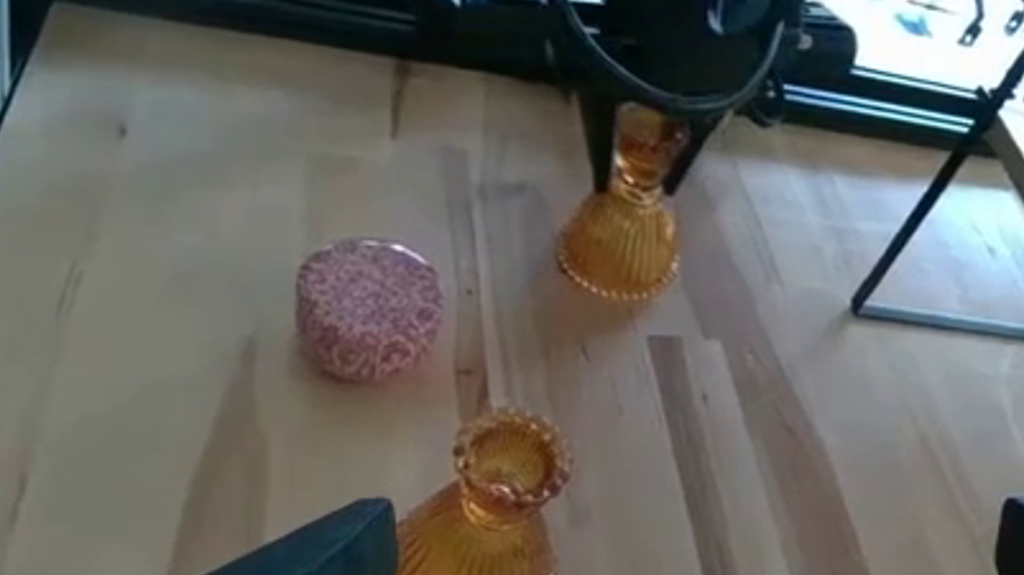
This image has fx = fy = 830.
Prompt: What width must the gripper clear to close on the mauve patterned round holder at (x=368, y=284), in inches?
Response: 2.4 in

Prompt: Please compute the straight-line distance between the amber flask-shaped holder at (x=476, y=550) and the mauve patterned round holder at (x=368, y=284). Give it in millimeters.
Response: 138 mm

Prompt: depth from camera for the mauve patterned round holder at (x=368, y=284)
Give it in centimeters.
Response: 36.4 cm

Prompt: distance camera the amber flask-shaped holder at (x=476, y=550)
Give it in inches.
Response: 11.7 in

